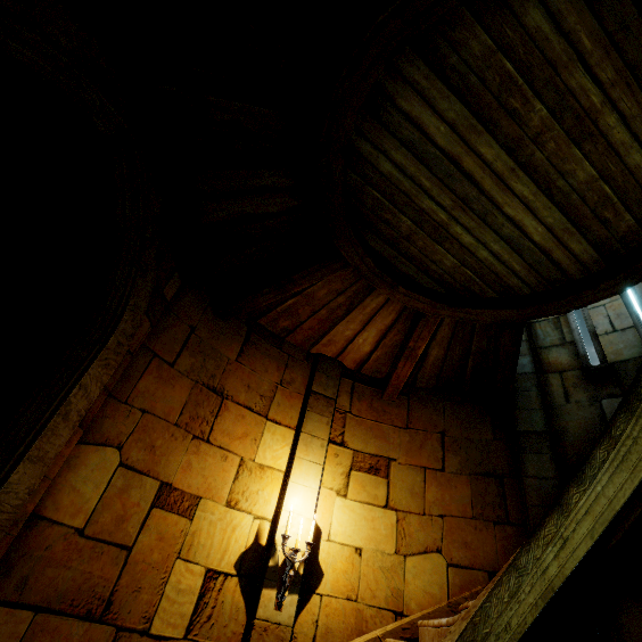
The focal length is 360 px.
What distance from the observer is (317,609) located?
4726 mm

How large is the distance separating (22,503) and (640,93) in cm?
601

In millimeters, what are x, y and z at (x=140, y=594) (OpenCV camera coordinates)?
(-1862, 2828, 3994)

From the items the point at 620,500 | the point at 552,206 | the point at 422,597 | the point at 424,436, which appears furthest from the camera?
the point at 424,436

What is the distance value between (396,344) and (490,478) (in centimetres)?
254

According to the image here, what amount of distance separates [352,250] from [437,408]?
388cm

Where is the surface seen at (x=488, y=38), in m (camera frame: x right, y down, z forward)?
(1.25, -2.11, 2.57)

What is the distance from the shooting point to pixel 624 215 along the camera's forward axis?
3.36 meters

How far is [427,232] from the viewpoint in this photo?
3.97m

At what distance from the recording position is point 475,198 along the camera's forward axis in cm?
355

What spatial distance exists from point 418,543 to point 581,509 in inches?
115

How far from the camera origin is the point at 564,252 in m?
3.80

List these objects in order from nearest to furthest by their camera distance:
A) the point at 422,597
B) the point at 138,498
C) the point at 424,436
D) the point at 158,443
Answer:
the point at 138,498 → the point at 158,443 → the point at 422,597 → the point at 424,436

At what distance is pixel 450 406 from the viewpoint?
6.61 metres

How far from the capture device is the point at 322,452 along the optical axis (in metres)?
5.70

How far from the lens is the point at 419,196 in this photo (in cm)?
366

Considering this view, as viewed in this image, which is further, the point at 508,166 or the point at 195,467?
the point at 195,467

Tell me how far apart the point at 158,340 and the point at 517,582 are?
14.8 ft

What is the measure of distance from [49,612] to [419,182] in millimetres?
5210

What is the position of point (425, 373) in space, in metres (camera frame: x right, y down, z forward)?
(1.89, 0.95, 6.54)

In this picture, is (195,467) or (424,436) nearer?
(195,467)

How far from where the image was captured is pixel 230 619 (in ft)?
14.3
